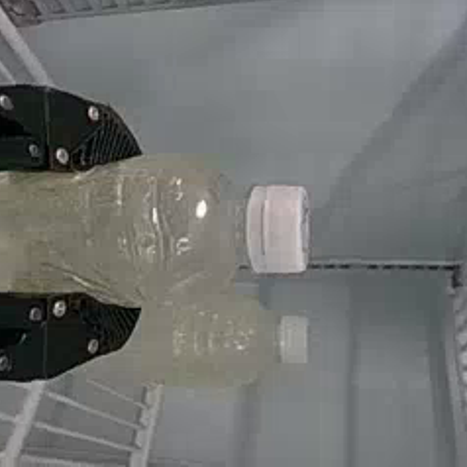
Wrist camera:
Is the white cap at pixel <279, 203> small enough across to fit a 37 mm opening? Format: JSON
Answer:
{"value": true}
Compute the real length of the white cap at pixel <279, 203>. Use millimetres. Format: JSON
Answer:
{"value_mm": 29}
Compute the depth of the white cap at pixel <279, 203> in camera coordinates. Use millimetres. Format: JSON
Answer:
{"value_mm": 137}
